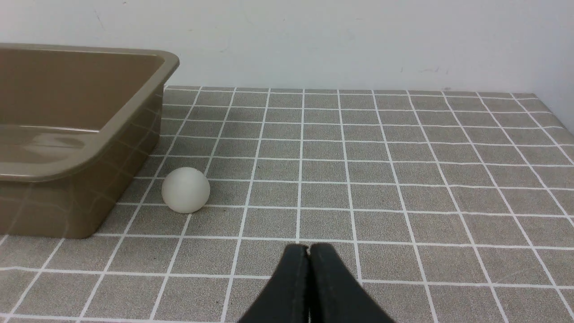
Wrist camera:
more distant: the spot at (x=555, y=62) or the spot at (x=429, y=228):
the spot at (x=555, y=62)
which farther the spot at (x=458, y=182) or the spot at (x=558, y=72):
the spot at (x=558, y=72)
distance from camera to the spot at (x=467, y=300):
29.3 cm
